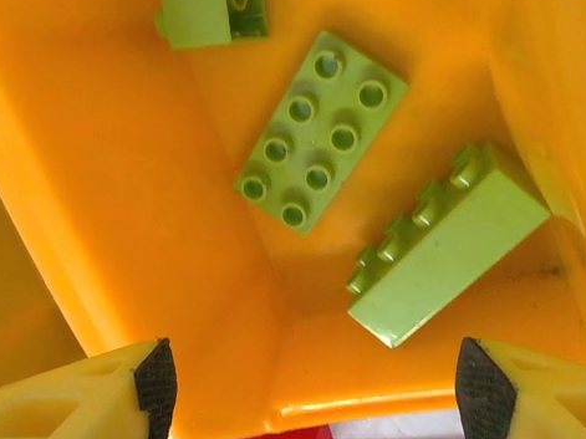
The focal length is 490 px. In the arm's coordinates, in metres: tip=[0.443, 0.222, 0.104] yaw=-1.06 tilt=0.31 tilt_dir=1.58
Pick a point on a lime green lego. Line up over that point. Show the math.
Lime green lego: pixel (468, 220)
Spot straight below the gripper: (378, 209)
Offset right in the picture ~ 0.029 m
Offset up in the picture ~ 0.010 m, after correcting for the viewing angle (in raw pixels, the point is below the landing spot)
Picture right, in the arm's axes = (cos(yaw), sin(yaw)) = (cos(-1.06), sin(-1.06)) = (0.489, -0.872)
Picture up, in the arm's axes = (-sin(yaw), cos(yaw)) = (0.872, 0.489)
Move = offset right * picture right + offset up * picture up = 0.029 * (0.489, -0.872) + 0.010 * (0.872, 0.489) = (0.023, -0.020) m
Target = tip + move = (0.443, 0.222) + (0.023, -0.020) = (0.466, 0.202) m
Length of the move = sqrt(0.023**2 + (-0.020)**2) = 0.030 m
Lined up to begin with (within 0.02 m)? 0.030 >= 0.02, so no
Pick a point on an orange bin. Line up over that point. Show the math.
Orange bin: pixel (111, 137)
Spot straight below the gripper: (378, 209)
Offset right in the picture ~ -0.062 m
Offset up in the picture ~ 0.035 m
Picture right, in the arm's axes = (cos(yaw), sin(yaw)) = (cos(-1.06), sin(-1.06)) = (0.489, -0.872)
Picture up, in the arm's axes = (-sin(yaw), cos(yaw)) = (0.872, 0.489)
Move = offset right * picture right + offset up * picture up = -0.062 * (0.489, -0.872) + 0.035 * (0.872, 0.489) = (0.000, 0.071) m
Target = tip + move = (0.443, 0.222) + (0.000, 0.071) = (0.443, 0.293) m
Length of the move = sqrt(0.000**2 + 0.071**2) = 0.071 m
Lined up to begin with (within 0.02 m)? 0.071 >= 0.02, so no
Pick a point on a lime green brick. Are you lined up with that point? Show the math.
Lime green brick: pixel (341, 98)
Spot straight below the gripper: (378, 209)
Offset right in the picture ~ -0.011 m
Offset up in the picture ~ 0.039 m
Picture right, in the arm's axes = (cos(yaw), sin(yaw)) = (cos(-1.06), sin(-1.06)) = (0.489, -0.872)
Picture up, in the arm's axes = (-sin(yaw), cos(yaw)) = (0.872, 0.489)
Move = offset right * picture right + offset up * picture up = -0.011 * (0.489, -0.872) + 0.039 * (0.872, 0.489) = (0.029, 0.029) m
Target = tip + move = (0.443, 0.222) + (0.029, 0.029) = (0.472, 0.251) m
Length of the move = sqrt(0.029**2 + 0.029**2) = 0.041 m
Lined up (within 0.02 m)? 0.041 >= 0.02, so no
